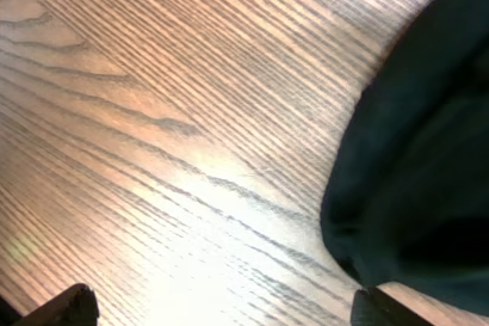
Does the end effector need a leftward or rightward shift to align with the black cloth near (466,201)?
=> Right!
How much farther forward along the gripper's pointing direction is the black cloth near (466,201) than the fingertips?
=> Roughly 3 in.
